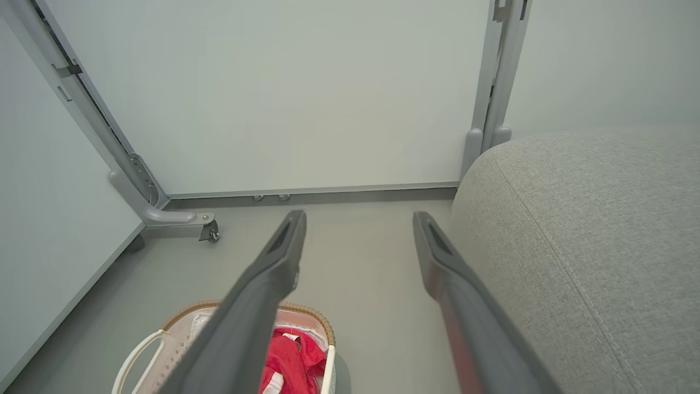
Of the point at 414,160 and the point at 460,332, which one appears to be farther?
the point at 414,160

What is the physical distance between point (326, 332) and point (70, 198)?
65.1cm

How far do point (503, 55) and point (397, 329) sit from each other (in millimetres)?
611

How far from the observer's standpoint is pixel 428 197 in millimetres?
831

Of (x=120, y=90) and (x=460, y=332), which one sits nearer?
(x=460, y=332)

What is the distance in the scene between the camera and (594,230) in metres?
0.244

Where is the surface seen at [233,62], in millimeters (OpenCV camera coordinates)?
(-263, -305, 606)

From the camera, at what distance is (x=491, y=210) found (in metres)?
0.345

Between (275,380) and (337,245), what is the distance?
15.68 inches

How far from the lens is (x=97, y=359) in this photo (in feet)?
1.790

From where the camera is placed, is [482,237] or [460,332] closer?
[460,332]

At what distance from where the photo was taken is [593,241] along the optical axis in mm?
237

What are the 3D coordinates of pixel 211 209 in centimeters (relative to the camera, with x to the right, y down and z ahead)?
(-46.9, 4.8, 91.4)

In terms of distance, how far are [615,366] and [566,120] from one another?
63.8 cm

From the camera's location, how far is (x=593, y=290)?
0.212 m

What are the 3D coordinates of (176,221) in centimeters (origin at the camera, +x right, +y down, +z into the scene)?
(-49.3, 7.3, 76.1)

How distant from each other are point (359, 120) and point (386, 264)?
36.1cm

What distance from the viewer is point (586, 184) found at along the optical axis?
284mm

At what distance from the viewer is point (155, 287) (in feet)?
2.237

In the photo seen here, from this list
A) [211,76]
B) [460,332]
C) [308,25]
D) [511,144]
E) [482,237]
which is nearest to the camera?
[460,332]

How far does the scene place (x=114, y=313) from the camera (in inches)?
24.85

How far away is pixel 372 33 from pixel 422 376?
0.662 m

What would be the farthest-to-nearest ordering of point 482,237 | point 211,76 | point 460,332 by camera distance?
point 211,76
point 482,237
point 460,332
